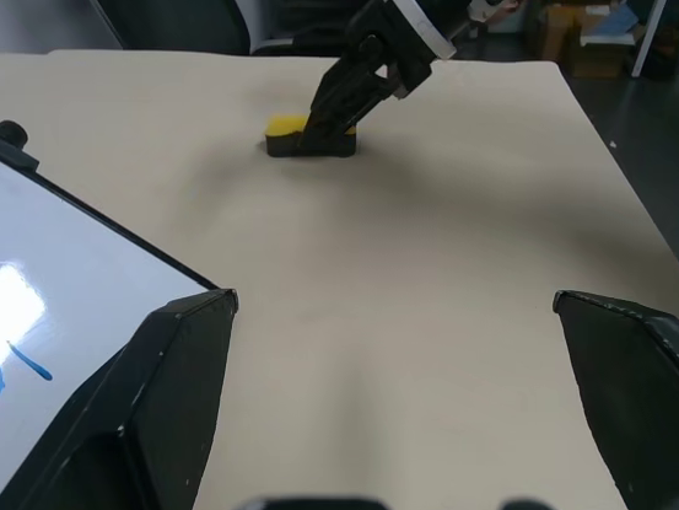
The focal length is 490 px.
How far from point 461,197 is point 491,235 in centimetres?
4.5

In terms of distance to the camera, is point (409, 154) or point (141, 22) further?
point (141, 22)

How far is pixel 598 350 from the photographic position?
0.274ft

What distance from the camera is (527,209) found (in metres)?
0.327

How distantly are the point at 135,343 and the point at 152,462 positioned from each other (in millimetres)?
17

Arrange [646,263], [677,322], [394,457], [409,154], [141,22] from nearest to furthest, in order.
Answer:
[677,322]
[394,457]
[646,263]
[409,154]
[141,22]

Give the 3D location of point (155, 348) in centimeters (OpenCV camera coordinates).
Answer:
(-2.6, 1.3, 6.9)

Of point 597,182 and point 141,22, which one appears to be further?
point 141,22

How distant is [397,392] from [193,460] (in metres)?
0.155

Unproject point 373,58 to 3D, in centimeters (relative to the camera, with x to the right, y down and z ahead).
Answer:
(2.2, -12.5, 30.9)

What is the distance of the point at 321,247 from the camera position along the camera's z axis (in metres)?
0.306

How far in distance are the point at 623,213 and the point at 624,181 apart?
4.6cm

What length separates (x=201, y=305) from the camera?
0.087 metres

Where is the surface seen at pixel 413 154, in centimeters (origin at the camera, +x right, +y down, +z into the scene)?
(5.9, -8.1, 38.7)

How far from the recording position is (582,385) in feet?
0.297

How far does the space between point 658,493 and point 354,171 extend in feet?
1.062

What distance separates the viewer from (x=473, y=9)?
11.29 inches

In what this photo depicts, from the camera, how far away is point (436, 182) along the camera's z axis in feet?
1.164

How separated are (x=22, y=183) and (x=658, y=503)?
21.1cm

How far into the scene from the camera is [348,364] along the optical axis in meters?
0.234

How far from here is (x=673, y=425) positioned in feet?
0.209

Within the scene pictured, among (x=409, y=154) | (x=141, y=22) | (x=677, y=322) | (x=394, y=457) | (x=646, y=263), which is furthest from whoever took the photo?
(x=141, y=22)

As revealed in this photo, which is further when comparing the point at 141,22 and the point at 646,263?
the point at 141,22
